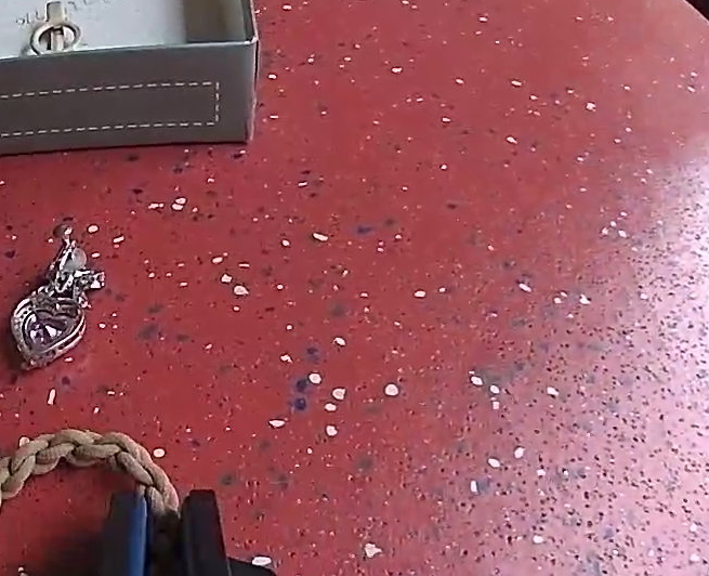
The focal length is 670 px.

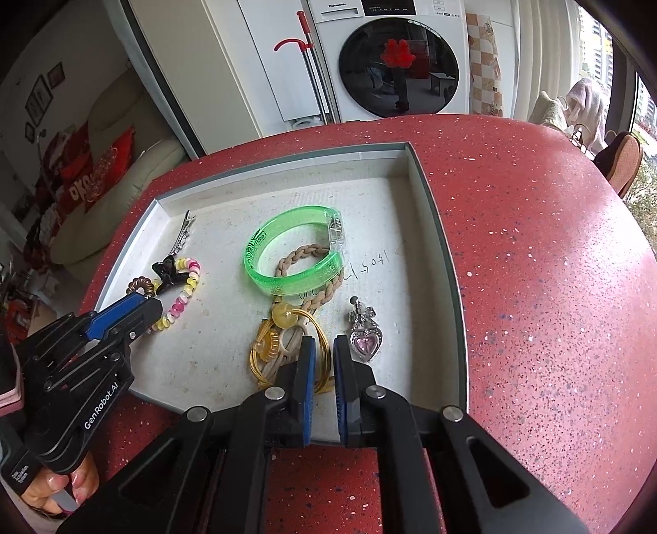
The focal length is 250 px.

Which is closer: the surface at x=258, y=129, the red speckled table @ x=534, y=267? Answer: red speckled table @ x=534, y=267
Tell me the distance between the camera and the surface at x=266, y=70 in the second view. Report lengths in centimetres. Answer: 79.5
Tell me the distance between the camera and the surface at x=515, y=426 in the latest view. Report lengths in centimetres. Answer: 9.0
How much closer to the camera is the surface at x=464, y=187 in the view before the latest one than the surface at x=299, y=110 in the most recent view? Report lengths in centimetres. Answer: 76.5
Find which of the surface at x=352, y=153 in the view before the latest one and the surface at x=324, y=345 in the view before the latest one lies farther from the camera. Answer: surface at x=352, y=153 in the view before the latest one
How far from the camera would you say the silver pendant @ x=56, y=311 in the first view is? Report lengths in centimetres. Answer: 14.8
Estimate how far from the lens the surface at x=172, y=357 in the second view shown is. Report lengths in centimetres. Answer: 16.1
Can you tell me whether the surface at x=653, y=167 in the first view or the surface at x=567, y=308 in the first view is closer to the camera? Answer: surface at x=567, y=308 in the first view
